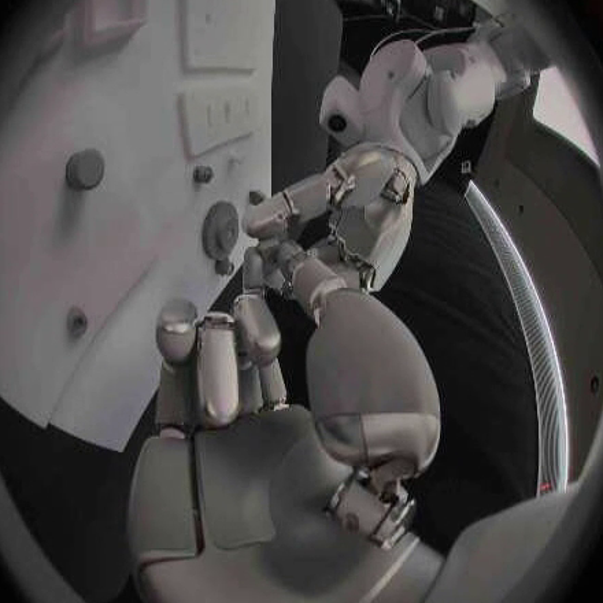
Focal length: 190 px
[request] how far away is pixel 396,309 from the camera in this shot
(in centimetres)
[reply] Approximately 79.4 centimeters
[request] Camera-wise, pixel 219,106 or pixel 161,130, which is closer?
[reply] Pixel 161,130
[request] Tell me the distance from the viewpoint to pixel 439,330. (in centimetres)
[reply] Approximately 74.7 centimeters
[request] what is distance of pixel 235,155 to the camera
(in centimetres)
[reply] Approximately 19.0 centimeters
